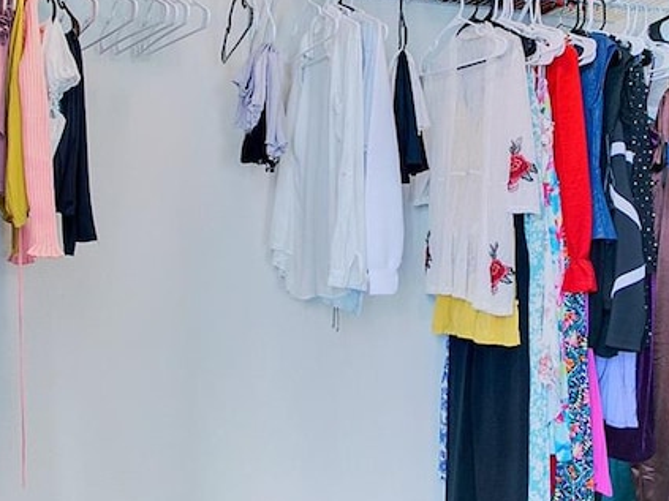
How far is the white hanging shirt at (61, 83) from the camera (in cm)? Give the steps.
Edge pixels: (48, 18), (58, 145)
Real size ~ 30.6 cm
Apparent size = sqrt((58 - 48)**2 + (145 - 18)**2) = 127 px
Focal length ~ 820 px
Distance from the camera = focal length * real size / apparent size = 820 * 30.6 / 127 = 197.6 cm
